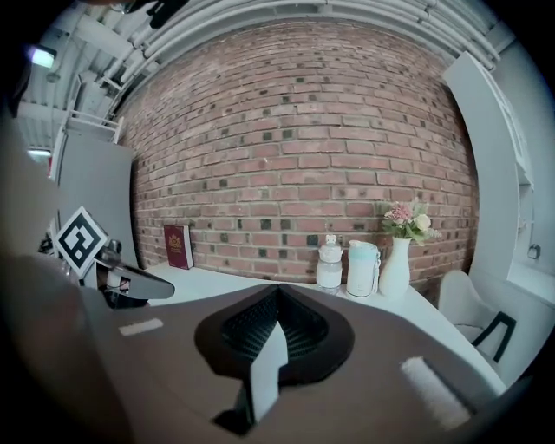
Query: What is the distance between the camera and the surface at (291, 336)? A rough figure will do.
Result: 8 centimetres
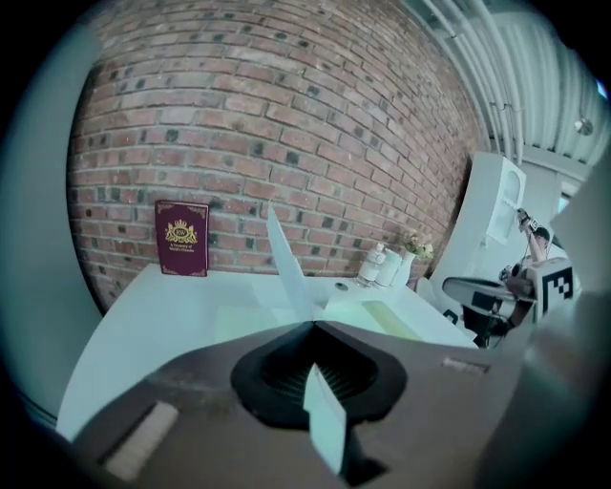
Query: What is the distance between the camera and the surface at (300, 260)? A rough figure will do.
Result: 55 centimetres
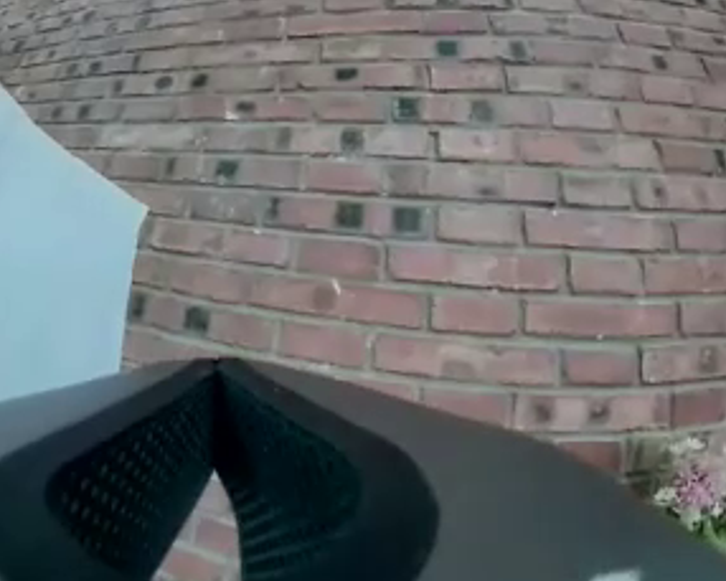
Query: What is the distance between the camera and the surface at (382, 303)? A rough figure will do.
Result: 52 centimetres
